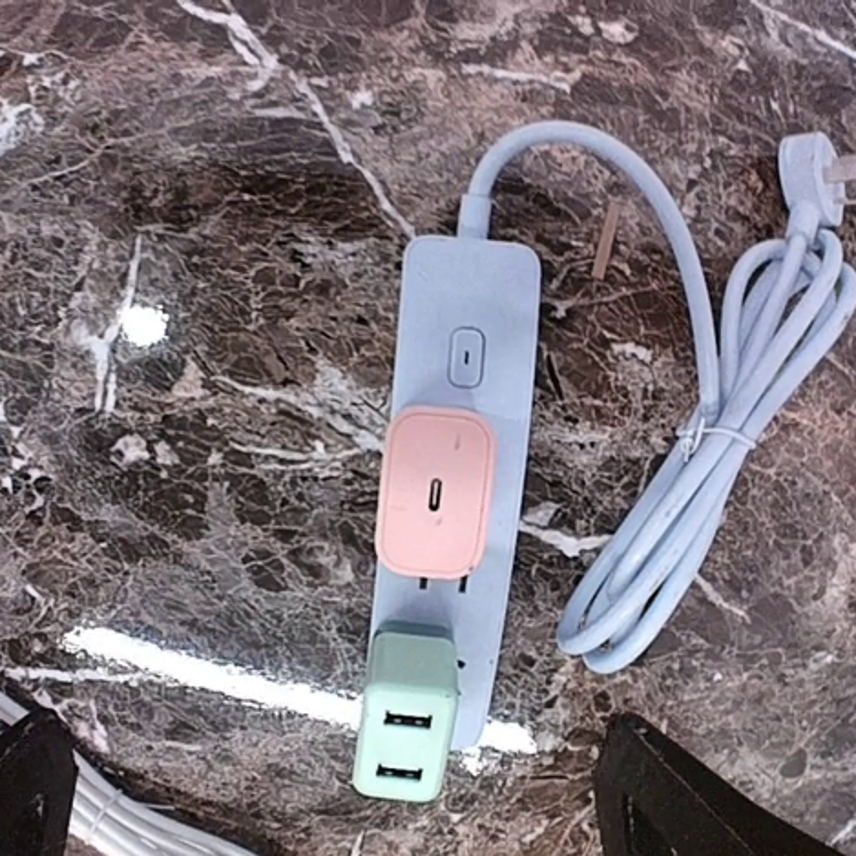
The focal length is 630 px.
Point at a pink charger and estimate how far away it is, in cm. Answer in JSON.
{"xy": [438, 448], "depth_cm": 15.1}
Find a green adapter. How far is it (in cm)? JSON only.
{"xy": [411, 692], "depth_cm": 15.4}
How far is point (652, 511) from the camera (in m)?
0.175
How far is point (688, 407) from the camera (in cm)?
20.7
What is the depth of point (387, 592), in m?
0.198
